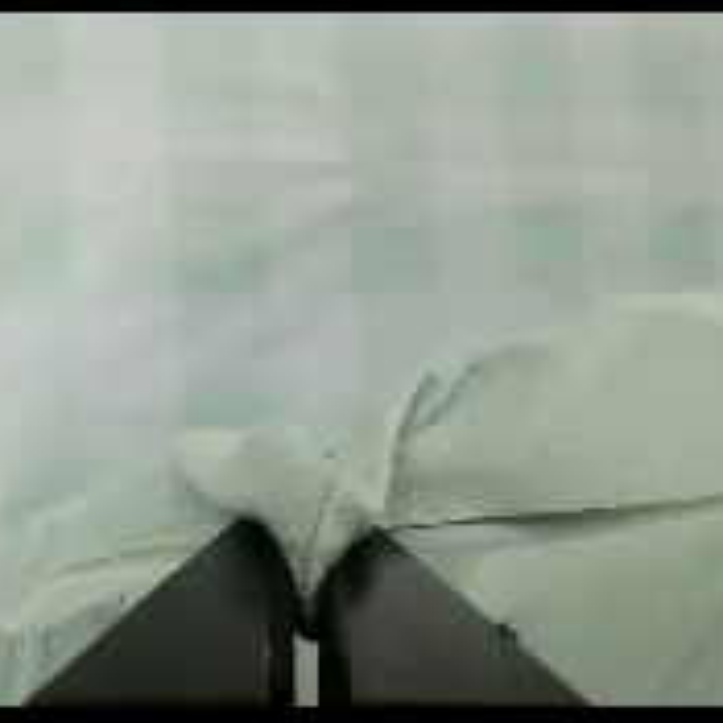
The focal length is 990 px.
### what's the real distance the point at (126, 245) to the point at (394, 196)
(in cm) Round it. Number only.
12

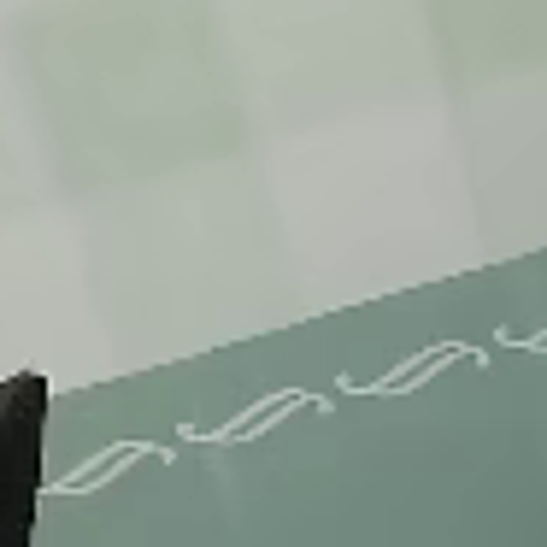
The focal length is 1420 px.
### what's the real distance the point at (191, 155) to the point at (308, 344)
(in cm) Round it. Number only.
5

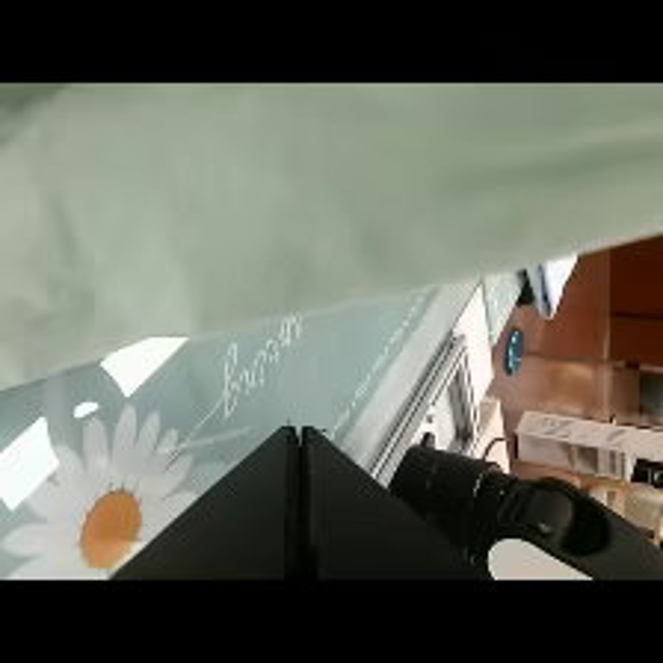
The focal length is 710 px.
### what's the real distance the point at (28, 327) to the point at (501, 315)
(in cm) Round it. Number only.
64

